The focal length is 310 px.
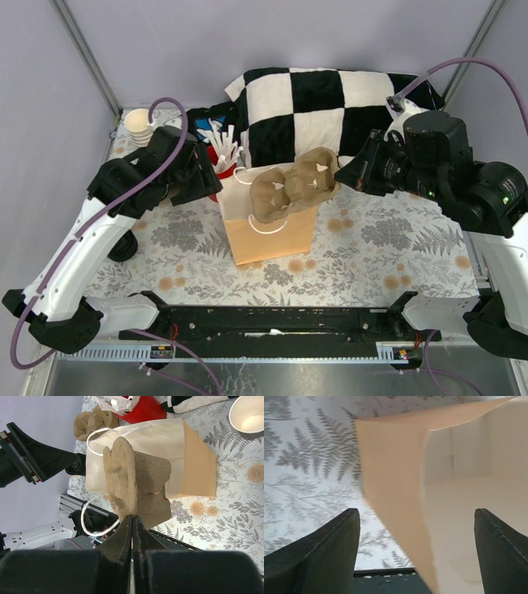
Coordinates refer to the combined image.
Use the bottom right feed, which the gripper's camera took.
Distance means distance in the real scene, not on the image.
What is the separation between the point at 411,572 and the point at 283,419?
0.290 meters

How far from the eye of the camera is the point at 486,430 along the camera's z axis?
42.8cm

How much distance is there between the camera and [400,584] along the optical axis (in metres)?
0.497

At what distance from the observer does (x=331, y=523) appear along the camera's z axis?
0.122 metres

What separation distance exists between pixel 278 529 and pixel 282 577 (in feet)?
1.243

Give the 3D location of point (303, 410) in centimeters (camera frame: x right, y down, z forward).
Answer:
(-11.7, -10.7, 39.8)

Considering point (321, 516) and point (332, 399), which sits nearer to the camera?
point (332, 399)

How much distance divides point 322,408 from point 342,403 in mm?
26

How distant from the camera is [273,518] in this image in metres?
0.421

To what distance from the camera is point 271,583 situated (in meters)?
0.066

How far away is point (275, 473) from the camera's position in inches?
16.07

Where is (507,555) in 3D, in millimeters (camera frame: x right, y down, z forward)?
(34, 18, 93)

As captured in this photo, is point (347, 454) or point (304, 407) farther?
point (347, 454)

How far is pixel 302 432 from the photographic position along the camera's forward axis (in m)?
0.405

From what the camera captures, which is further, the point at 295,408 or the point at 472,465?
the point at 472,465

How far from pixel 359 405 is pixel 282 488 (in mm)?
147

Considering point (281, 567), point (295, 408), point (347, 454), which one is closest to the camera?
point (281, 567)

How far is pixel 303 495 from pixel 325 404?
0.404ft

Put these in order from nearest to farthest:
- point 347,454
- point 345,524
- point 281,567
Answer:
point 281,567 → point 345,524 → point 347,454

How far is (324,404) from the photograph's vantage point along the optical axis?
403mm

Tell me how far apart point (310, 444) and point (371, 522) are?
13.9 cm

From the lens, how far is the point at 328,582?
0.102 metres

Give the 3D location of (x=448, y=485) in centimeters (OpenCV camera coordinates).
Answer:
(7.6, -1.3, 44.5)
